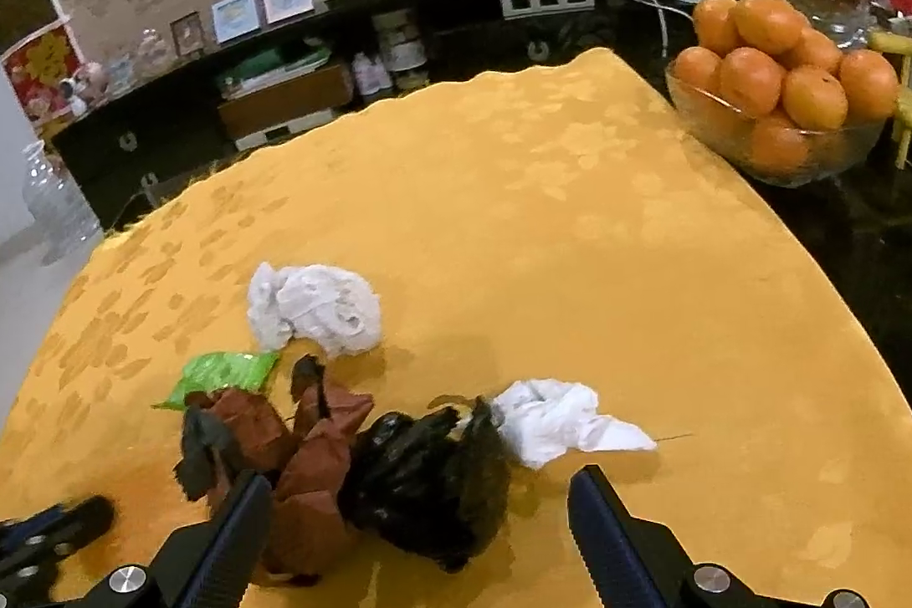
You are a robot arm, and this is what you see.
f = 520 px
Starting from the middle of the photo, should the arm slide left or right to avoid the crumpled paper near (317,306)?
right
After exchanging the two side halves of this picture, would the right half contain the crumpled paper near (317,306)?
yes
